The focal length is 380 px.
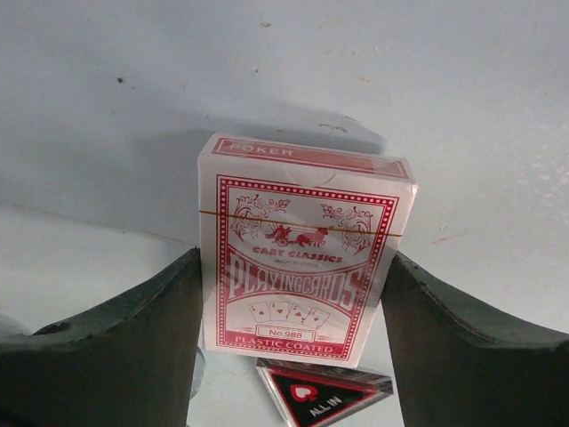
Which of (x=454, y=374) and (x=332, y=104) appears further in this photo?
(x=332, y=104)

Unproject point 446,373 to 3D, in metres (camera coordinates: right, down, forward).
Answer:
(0.034, 0.034, 0.079)

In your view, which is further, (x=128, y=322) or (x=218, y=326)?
(x=218, y=326)

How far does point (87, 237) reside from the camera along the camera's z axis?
164 millimetres

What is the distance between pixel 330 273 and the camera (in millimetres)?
131

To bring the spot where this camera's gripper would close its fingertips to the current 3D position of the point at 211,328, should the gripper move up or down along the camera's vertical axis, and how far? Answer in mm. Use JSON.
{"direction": "down", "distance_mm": 27}

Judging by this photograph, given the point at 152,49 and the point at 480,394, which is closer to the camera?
the point at 480,394

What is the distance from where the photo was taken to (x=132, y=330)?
7.8 centimetres

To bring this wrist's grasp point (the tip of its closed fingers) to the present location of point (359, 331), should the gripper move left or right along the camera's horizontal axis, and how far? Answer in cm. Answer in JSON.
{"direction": "right", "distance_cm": 2.5}

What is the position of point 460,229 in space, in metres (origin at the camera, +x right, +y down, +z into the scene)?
(0.068, 0.006, 0.146)

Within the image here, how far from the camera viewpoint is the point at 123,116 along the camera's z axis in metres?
0.134

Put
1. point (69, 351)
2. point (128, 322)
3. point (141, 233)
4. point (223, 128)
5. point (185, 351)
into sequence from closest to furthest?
point (69, 351), point (128, 322), point (185, 351), point (223, 128), point (141, 233)

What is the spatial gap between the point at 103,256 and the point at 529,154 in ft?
0.567

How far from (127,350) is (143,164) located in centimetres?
8.4

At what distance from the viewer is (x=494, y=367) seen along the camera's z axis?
0.059 meters

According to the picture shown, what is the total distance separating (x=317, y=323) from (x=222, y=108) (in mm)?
85

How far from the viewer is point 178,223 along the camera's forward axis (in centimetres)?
15.6

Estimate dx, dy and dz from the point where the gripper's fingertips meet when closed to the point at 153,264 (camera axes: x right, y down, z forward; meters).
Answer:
(-0.061, 0.004, 0.020)

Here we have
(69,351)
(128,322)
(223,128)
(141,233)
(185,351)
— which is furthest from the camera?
(141,233)

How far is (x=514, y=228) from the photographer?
14.4 centimetres

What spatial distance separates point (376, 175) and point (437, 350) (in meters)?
0.051

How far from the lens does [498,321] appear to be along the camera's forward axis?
77 mm

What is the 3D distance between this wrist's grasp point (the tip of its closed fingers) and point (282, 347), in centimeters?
3.6

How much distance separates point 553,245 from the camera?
14.6 centimetres

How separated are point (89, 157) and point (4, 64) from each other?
0.125 feet

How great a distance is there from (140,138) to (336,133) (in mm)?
70

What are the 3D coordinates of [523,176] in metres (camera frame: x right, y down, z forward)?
(0.085, -0.013, 0.132)
